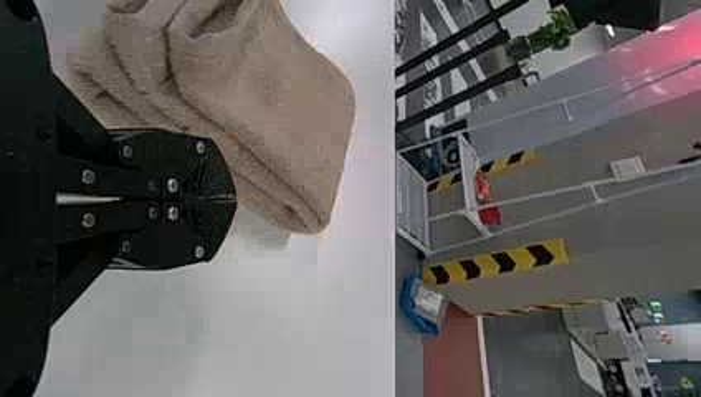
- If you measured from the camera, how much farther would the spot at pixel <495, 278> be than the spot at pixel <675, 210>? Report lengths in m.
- 0.49 metres
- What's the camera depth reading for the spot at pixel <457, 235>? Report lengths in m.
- 2.14 metres
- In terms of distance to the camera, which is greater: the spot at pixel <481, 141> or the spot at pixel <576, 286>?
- the spot at pixel <481, 141>
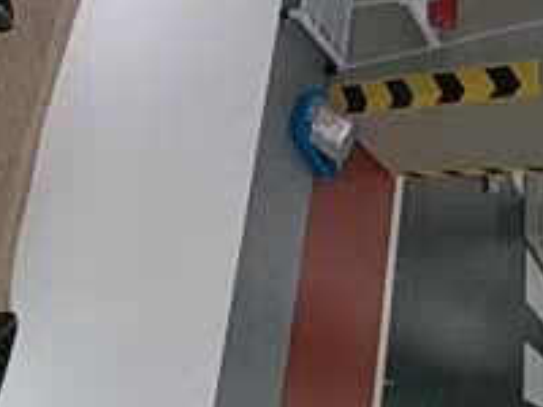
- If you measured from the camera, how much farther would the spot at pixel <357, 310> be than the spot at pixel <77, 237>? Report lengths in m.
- 2.31 metres
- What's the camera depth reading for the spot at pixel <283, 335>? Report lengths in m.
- 2.12 metres
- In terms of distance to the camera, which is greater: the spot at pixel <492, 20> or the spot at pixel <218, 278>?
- the spot at pixel <492, 20>
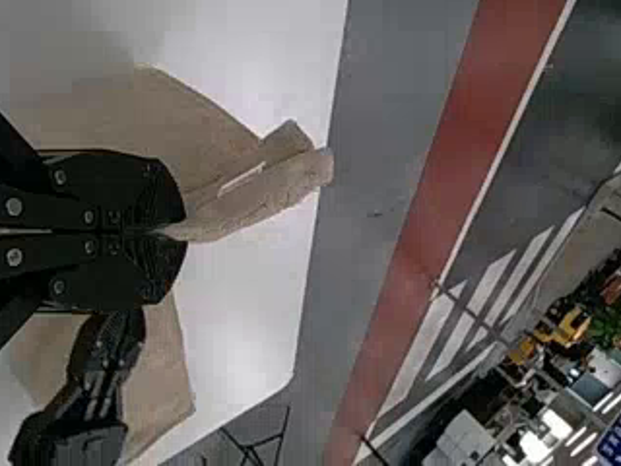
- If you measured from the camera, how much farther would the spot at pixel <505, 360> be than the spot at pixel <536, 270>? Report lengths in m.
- 2.56 metres
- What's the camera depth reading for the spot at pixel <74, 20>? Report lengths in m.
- 0.31 metres
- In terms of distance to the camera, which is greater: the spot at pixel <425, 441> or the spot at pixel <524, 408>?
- the spot at pixel <524, 408>
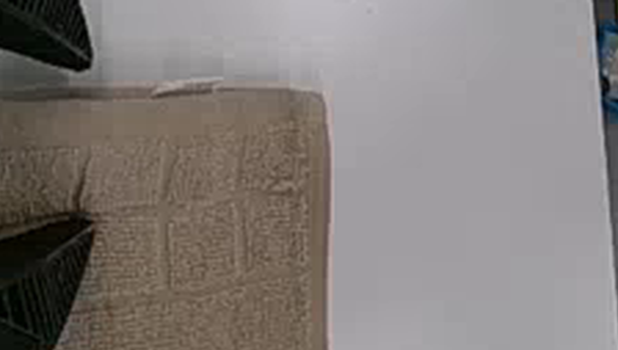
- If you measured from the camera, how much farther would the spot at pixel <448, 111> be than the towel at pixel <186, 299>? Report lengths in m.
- 0.07 metres
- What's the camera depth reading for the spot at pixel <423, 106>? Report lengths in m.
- 0.28 metres
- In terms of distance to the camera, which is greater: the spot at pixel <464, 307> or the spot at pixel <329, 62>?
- the spot at pixel <464, 307>
